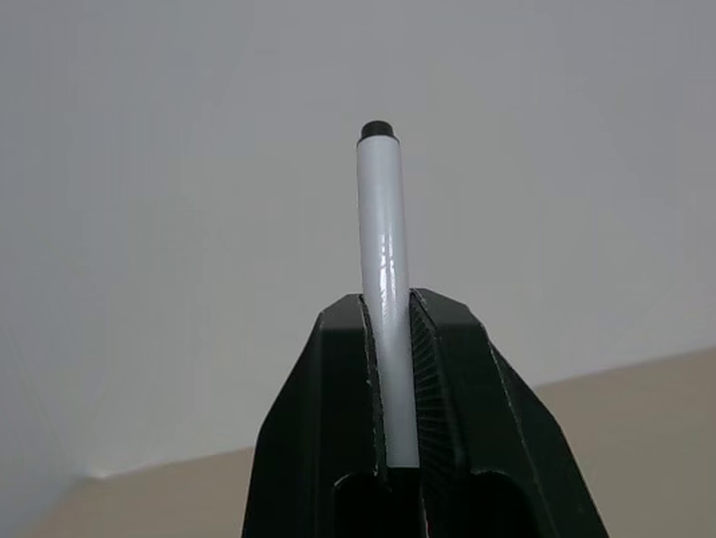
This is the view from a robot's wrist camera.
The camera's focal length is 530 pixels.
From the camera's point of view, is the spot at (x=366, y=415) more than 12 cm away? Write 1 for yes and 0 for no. 0
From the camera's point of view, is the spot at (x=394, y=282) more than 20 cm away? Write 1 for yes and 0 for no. 0
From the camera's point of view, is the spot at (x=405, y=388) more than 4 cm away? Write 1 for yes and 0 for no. 1
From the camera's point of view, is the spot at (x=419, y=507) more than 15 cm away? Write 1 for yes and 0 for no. 0
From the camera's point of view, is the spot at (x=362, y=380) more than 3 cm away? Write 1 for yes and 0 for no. 1
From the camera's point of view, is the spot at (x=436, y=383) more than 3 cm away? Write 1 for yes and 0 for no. 1
